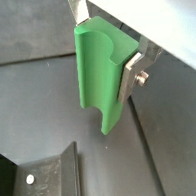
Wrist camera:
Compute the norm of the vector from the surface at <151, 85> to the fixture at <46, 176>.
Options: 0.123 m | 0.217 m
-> 0.217 m
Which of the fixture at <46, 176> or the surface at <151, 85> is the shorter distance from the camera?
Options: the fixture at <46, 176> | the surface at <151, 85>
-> the fixture at <46, 176>
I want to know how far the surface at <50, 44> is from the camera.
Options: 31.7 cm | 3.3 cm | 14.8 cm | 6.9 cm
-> 31.7 cm
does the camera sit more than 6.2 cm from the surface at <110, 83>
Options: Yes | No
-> Yes
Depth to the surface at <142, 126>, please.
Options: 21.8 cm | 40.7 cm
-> 21.8 cm
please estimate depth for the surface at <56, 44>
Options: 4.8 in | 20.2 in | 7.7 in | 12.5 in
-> 12.5 in
